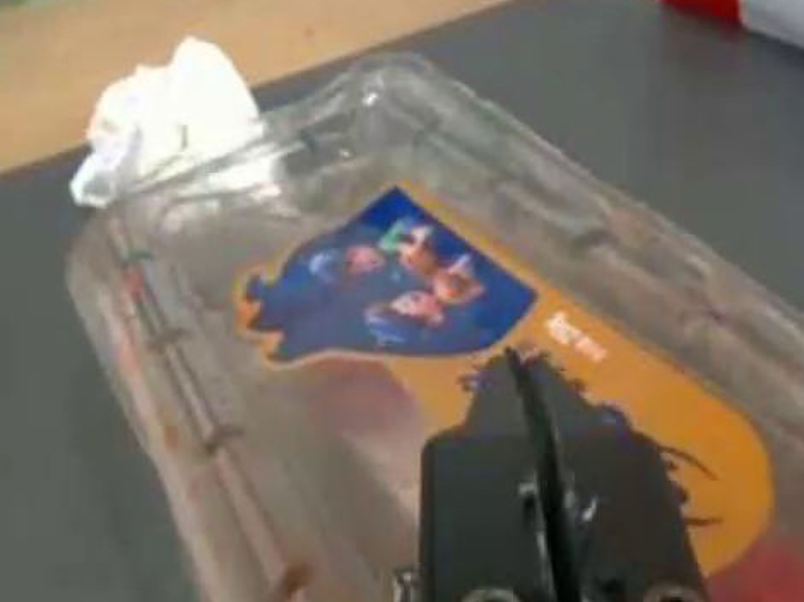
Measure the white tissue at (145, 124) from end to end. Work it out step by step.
Physical span ≈ 5.3 cm
Endpoints: (91, 151), (240, 77)
Span in the image = √((240 − 91)² + (151 − 77)²) = 166 px
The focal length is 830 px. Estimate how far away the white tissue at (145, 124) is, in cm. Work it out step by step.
Distance from the camera = focal length × physical span ÷ span in the image = 830 × 5.3 ÷ 166 = 26.5 cm
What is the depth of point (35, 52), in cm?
47.4
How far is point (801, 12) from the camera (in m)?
0.32
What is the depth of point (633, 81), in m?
0.34
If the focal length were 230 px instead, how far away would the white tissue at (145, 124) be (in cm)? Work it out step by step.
Distance from the camera = focal length × physical span ÷ span in the image = 230 × 5.3 ÷ 166 = 7.3 cm
